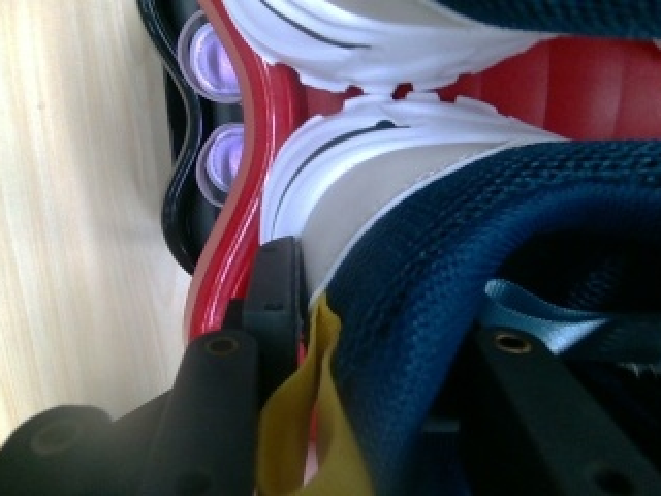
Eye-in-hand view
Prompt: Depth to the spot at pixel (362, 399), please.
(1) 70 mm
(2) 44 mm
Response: 1

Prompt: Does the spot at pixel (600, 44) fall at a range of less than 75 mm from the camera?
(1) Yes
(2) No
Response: 2

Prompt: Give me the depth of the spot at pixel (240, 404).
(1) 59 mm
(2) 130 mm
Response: 1

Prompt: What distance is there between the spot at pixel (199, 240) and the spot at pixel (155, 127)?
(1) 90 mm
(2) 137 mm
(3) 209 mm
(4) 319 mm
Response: 2

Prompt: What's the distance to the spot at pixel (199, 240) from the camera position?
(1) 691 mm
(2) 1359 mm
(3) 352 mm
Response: 3

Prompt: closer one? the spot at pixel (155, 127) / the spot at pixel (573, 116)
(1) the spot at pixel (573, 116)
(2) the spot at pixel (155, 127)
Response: 1

